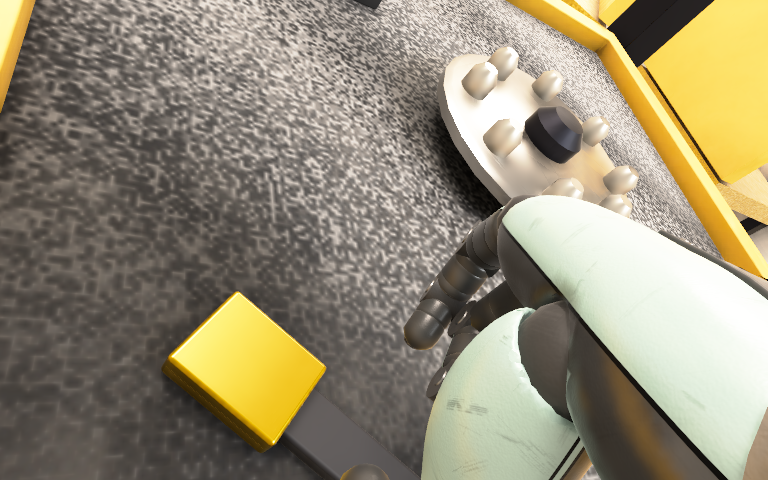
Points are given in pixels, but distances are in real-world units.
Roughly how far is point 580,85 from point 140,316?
2.005 feet

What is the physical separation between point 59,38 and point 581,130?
1.104 feet

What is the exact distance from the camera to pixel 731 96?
141.6cm

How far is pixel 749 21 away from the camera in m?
1.41

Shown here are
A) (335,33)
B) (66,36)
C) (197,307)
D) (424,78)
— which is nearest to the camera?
(197,307)

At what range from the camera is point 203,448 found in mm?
179

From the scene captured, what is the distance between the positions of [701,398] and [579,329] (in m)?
0.02

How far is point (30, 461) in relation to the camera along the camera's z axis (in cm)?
15.1

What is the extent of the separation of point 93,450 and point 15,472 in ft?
0.07

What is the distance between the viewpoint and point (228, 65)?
0.974 ft

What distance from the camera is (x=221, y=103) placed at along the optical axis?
0.28m

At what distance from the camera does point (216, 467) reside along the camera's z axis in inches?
7.00

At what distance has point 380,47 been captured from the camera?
0.41 meters

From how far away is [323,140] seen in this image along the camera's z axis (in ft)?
1.01

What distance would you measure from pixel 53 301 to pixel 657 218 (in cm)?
54.7

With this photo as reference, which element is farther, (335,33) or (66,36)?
(335,33)

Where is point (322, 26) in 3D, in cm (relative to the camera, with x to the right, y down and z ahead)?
(-4.7, -16.2, 37.8)

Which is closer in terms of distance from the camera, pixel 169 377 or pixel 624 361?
pixel 624 361

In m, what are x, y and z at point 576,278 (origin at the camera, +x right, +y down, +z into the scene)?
(0.034, 0.007, 0.087)

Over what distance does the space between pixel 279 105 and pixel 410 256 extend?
0.396ft

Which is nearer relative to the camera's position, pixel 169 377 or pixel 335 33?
pixel 169 377

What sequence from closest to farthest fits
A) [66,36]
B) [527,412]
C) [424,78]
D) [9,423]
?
[527,412]
[9,423]
[66,36]
[424,78]

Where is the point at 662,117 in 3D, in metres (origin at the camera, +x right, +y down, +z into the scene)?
(0.377, -0.166, 0.676)
